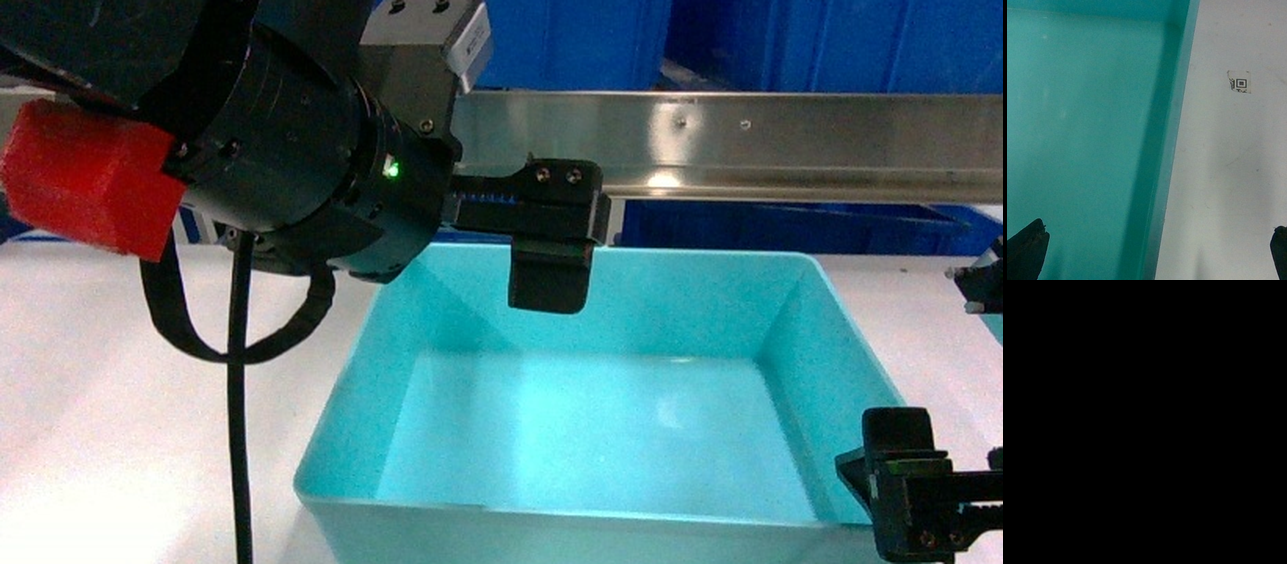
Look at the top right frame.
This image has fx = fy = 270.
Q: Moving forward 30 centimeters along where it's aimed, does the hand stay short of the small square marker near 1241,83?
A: no
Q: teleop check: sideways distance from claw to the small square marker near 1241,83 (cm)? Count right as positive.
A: 7.3
